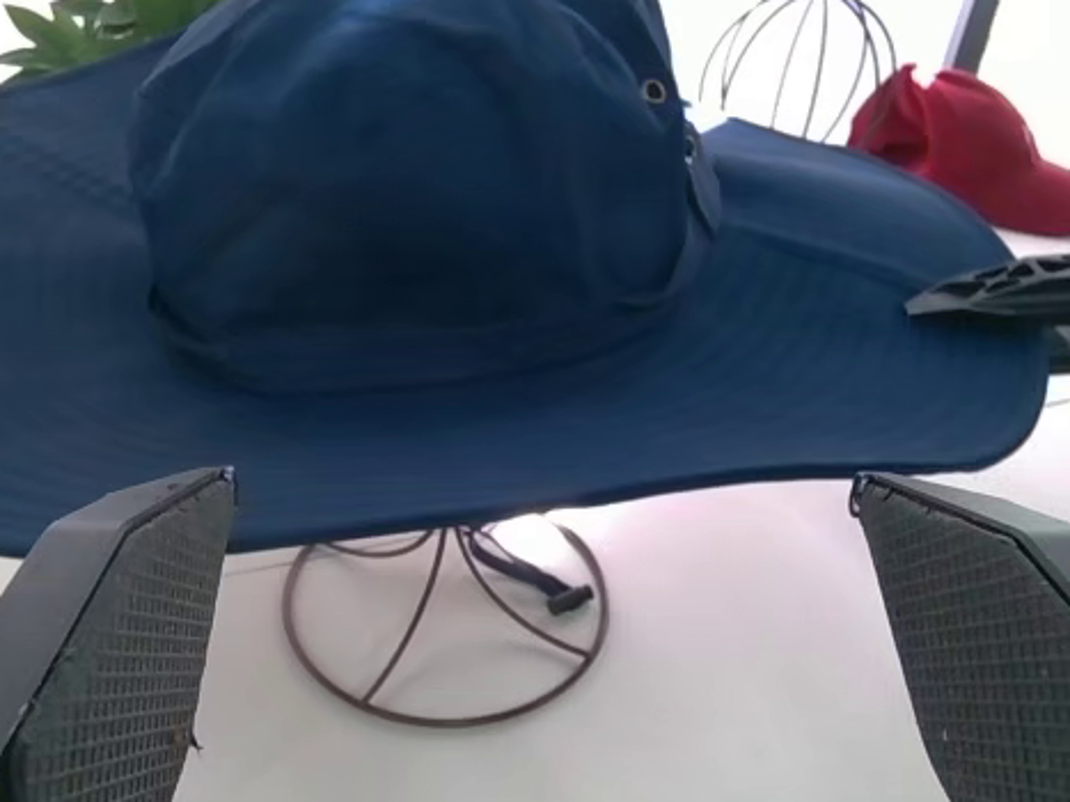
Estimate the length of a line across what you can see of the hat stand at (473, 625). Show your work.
True size ≈ 14.6 cm
Endpoints: (291, 648), (607, 609)
Apparent size = √((607 − 291)² + (648 − 609)²) = 318 px
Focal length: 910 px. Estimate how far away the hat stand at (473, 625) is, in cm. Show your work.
Distance = focal length × true size ÷ apparent size = 910 × 14.6 ÷ 318 = 41.8 cm
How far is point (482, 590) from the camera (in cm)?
43.0
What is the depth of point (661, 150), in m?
0.244
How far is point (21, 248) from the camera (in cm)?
22.2
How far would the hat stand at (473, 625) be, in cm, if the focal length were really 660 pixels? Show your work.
Distance = focal length × true size ÷ apparent size = 660 × 14.6 ÷ 318 = 30.3 cm
